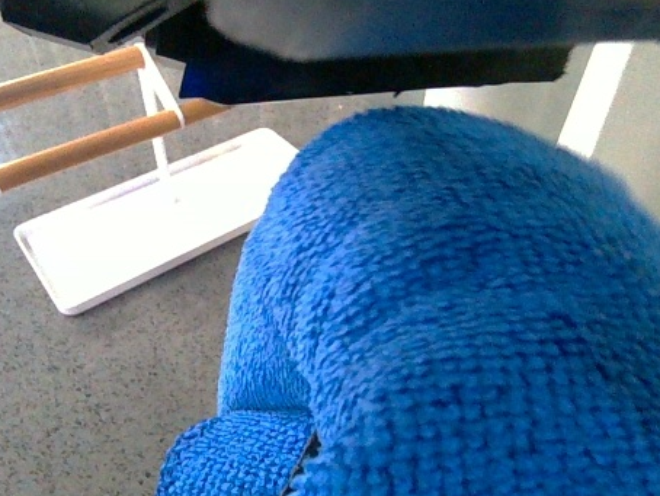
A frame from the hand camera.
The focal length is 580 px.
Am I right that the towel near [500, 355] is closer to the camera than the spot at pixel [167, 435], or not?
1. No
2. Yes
2.
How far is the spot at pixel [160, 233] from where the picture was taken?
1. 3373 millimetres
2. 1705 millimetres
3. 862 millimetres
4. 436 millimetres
4.
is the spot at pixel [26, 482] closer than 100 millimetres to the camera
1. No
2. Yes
1.
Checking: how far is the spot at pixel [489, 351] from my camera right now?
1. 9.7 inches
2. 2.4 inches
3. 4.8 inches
2.
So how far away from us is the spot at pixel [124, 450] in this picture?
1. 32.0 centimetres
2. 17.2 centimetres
1.
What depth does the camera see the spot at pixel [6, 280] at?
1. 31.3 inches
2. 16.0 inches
2.
